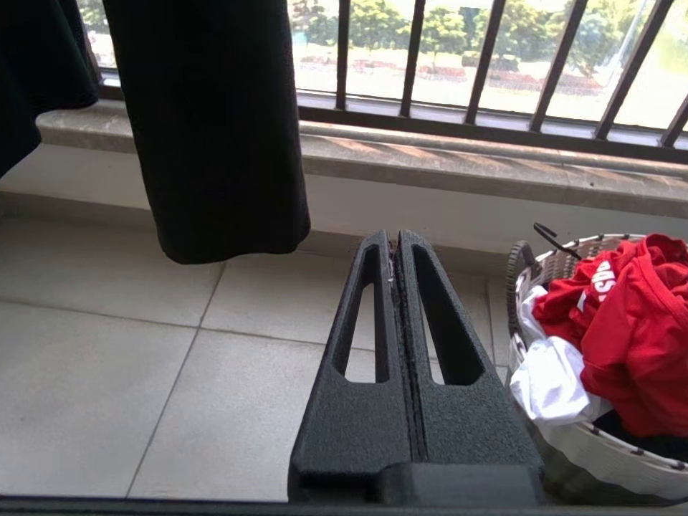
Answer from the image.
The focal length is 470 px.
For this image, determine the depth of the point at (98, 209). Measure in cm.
111.3 cm
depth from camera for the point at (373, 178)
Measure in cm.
93.2 cm
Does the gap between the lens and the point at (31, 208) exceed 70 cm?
yes
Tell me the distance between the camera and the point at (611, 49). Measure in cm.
82.2 cm
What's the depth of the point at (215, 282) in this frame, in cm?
104.6 cm
